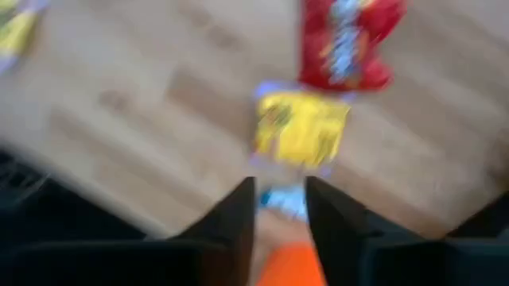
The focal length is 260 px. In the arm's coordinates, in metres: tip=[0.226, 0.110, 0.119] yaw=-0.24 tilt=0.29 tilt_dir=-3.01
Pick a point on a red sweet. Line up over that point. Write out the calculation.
Red sweet: at (346, 40)
Where the gripper would land: (312, 101)
Error right in the picture ≈ 0.021 m
Error up in the picture ≈ 0.049 m
Picture right, in the arm's axes = (cos(yaw), sin(yaw)) = (cos(-0.24), sin(-0.24)) = (0.971, -0.238)
Picture up, in the arm's axes = (-sin(yaw), cos(yaw)) = (0.238, 0.971)
Move = error right · picture right + error up · picture up = 0.021 · (0.971, -0.238) + 0.049 · (0.238, 0.971) = (0.032, 0.043) m
New position = tip + move = (0.226, 0.110) + (0.032, 0.043) = (0.258, 0.153) m
Distance to move = √(0.032² + 0.043²) = 0.054 m
Already lined up (within 0.02 m)? 0.054 ≥ 0.02, so no
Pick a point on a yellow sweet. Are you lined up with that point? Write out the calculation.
Yellow sweet: at (301, 131)
Where the gripper would land: (312, 101)
Error right in the picture ≈ -0.007 m
Error up in the picture ≈ -0.027 m
Picture right, in the arm's axes = (cos(yaw), sin(yaw)) = (cos(-0.24), sin(-0.24)) = (0.971, -0.238)
Picture up, in the arm's axes = (-sin(yaw), cos(yaw)) = (0.238, 0.971)
Move = error right · picture right + error up · picture up = -0.007 · (0.971, -0.238) + (-0.027) · (0.238, 0.971) = (-0.013, -0.025) m
New position = tip + move = (0.226, 0.110) + (-0.013, -0.025) = (0.213, 0.085) m
Distance to move = √((-0.013)² + (-0.025)²) = 0.028 m
Lined up (within 0.02 m)? 0.028 ≥ 0.02, so no
